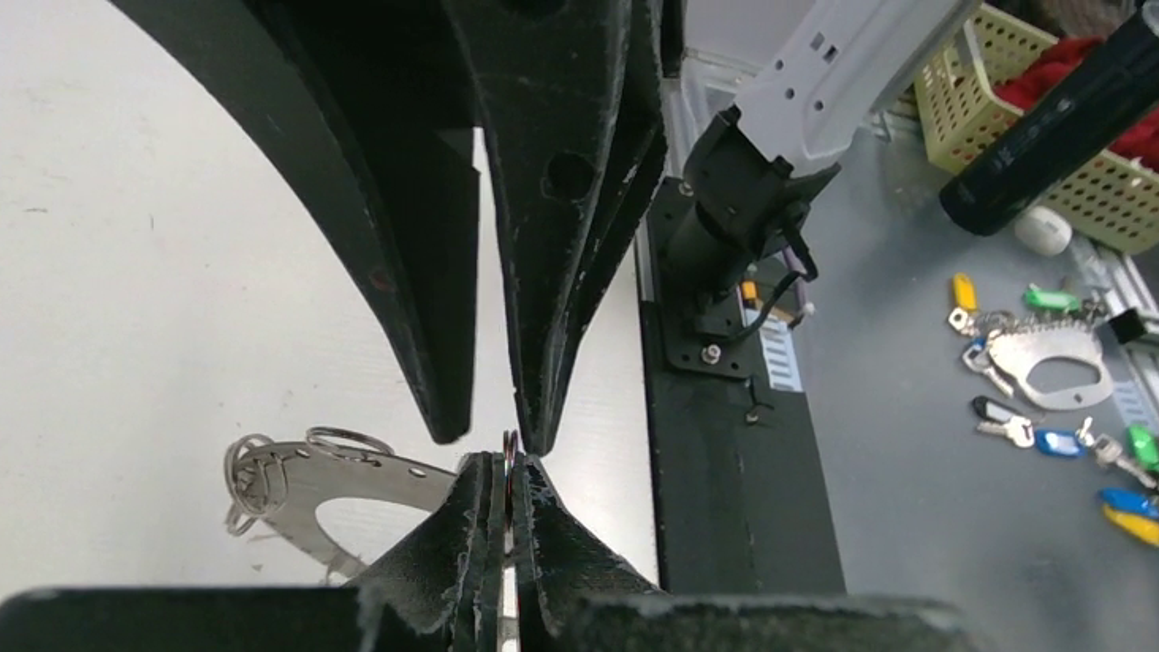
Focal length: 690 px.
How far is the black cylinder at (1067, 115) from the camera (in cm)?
60.0
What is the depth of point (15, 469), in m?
0.356
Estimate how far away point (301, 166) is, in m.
0.117
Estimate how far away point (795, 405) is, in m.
0.512
